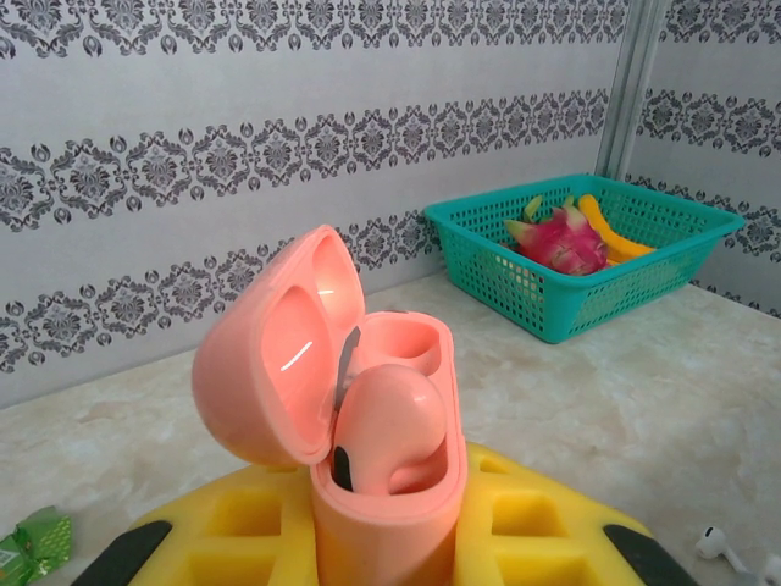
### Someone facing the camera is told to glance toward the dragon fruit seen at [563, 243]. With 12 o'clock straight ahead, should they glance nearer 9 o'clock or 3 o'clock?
9 o'clock

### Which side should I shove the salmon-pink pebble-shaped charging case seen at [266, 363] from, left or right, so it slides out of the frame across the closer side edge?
right

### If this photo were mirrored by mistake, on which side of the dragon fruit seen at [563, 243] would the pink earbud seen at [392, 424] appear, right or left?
right

